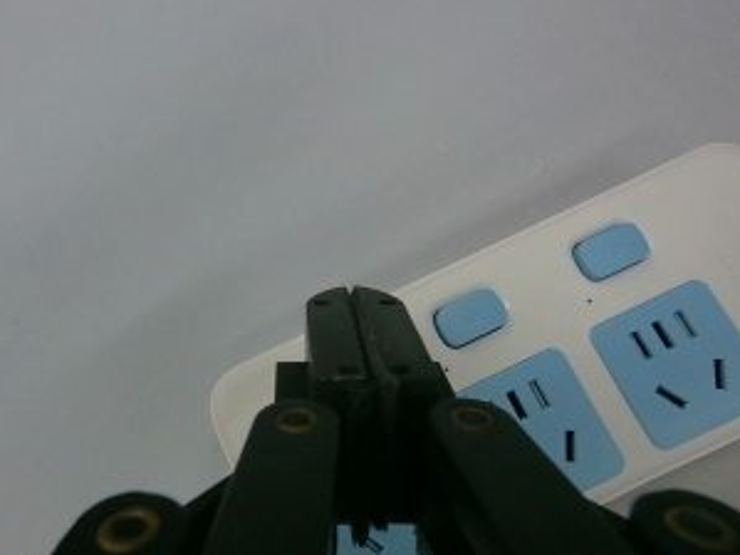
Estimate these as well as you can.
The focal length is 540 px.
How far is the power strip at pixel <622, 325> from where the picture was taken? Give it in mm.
140 mm
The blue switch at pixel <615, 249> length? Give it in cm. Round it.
2 cm
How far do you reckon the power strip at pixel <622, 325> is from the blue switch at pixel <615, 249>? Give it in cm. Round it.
2 cm
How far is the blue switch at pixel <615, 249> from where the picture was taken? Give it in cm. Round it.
14 cm
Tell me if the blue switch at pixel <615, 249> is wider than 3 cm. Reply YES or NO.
NO
